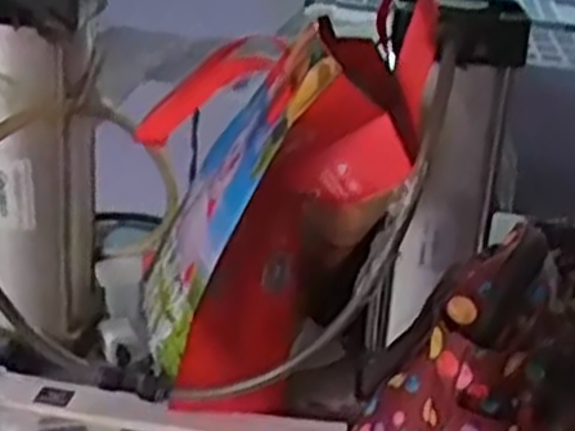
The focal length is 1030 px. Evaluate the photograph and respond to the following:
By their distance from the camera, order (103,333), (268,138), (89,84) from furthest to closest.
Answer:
1. (103,333)
2. (89,84)
3. (268,138)

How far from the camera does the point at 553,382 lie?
55.4cm

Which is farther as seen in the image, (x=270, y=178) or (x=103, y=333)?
(x=103, y=333)

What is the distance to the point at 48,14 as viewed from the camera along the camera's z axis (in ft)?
2.236

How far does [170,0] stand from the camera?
2104 millimetres

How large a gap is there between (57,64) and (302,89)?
0.596 ft

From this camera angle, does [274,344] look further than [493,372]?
Yes

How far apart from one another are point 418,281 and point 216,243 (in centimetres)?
15.9

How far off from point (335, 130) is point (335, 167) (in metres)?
0.033

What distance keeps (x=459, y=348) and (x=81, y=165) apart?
14.46 inches

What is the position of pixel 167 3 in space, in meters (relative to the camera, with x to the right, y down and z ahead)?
(-0.246, -0.437, 2.121)

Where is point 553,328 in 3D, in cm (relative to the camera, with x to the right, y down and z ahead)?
(14.3, 6.1, 54.6)

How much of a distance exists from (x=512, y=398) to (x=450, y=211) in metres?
0.229

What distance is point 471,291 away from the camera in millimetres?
530

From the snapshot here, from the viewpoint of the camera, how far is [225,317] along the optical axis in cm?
70.7

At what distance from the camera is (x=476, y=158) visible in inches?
28.31

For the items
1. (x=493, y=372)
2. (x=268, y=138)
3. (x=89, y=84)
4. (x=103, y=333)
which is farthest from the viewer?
(x=103, y=333)

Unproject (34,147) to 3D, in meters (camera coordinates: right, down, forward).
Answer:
(-0.179, -0.048, 0.733)

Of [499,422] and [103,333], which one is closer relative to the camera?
[499,422]

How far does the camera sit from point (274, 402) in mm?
745

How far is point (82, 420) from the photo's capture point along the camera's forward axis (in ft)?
2.379

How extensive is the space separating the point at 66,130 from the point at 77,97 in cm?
2.6

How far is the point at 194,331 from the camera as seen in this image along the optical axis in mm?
703
